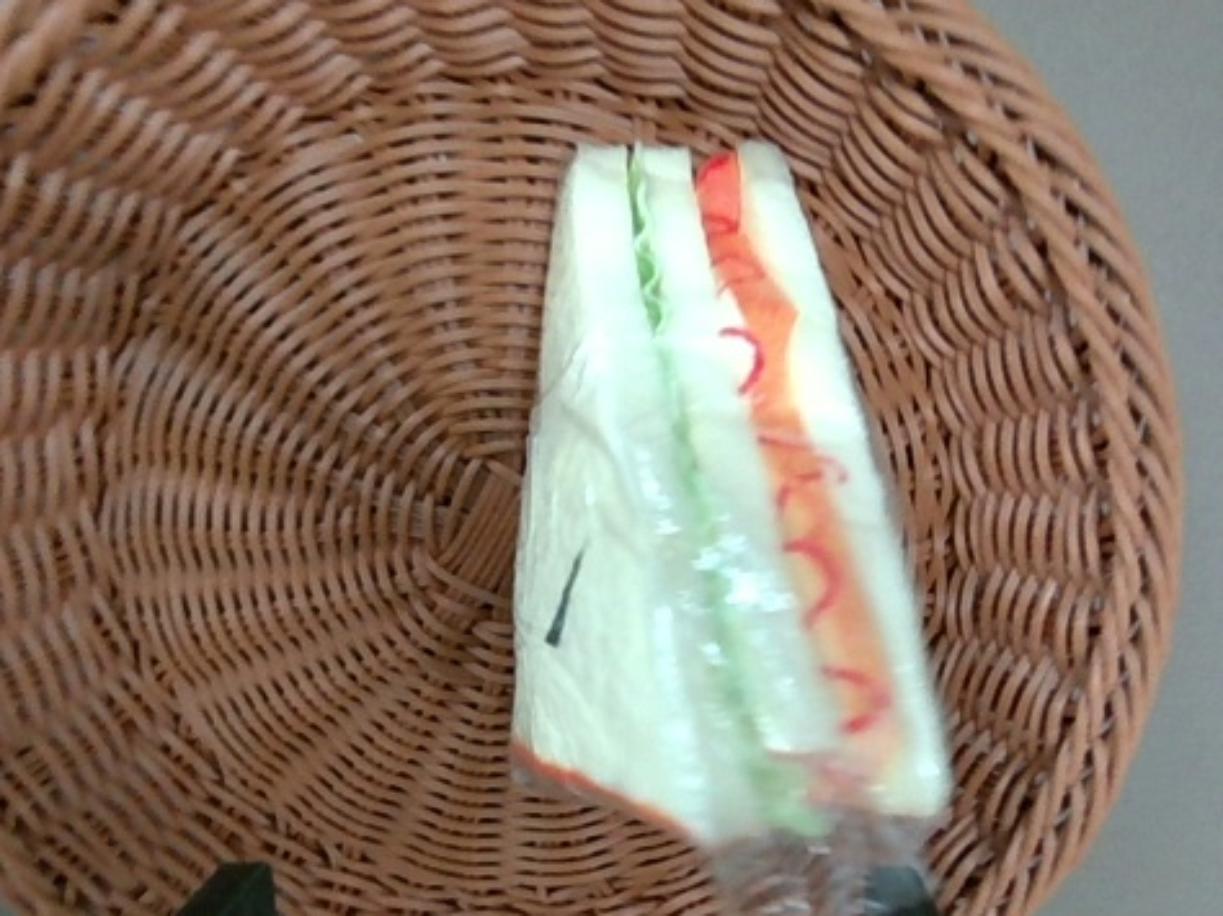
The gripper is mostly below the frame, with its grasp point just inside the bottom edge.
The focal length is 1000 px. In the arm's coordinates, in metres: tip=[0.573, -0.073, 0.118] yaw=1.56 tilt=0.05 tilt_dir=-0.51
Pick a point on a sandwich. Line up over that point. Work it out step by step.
Sandwich: at (710, 522)
Going straight down, the gripper lands at: (613, 673)
Gap right in the picture ≈ 0.021 m
Gap up in the picture ≈ 0.058 m
Picture right, in the arm's axes = (cos(yaw), sin(yaw)) = (cos(1.56), sin(1.56)) = (0.011, 1.000)
Picture up, in the arm's axes = (-sin(yaw), cos(yaw)) = (-1.000, 0.011)
Move = gap right × picture right + gap up × picture up = 0.021 × (0.011, 1.000) + 0.058 × (-1.000, 0.011) = (-0.058, 0.022) m
Target = tip + move = (0.573, -0.073) + (-0.058, 0.022) = (0.515, -0.051) m
Length of the move = √((-0.058)² + 0.022²) = 0.062 m
Lined up before the move (within 0.02 m)? 0.062 ≥ 0.02, so no
